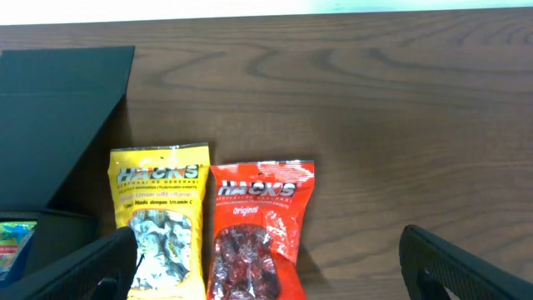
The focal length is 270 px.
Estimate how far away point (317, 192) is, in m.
0.310
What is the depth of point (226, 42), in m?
0.385
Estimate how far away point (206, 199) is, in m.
0.313
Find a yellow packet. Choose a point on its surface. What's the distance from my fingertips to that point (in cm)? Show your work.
Where the fingertips would meet: pixel (263, 248), depth ≈ 9.5 cm
Yellow packet: pixel (158, 174), depth ≈ 29.9 cm
Forward = object depth − fingertip depth = 29.9 − 9.5 = 20.4 cm
Right of the fingertips ≈ -11.7 cm
Down from the fingertips ≈ -0.6 cm
Total distance = √(forward² + right² + down²) = √(20.4² + (-11.7)² + (-0.6)²) = 23.5 cm
